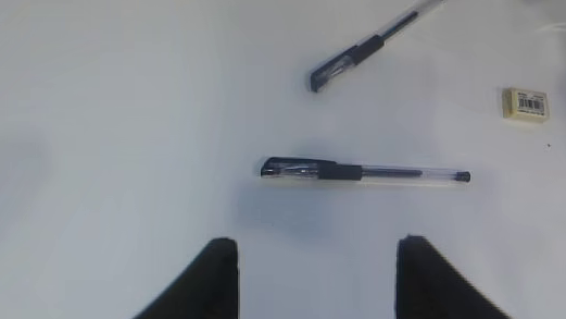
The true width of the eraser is 2.4cm.
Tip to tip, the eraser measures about 3.5cm.
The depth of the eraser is 40.5cm.
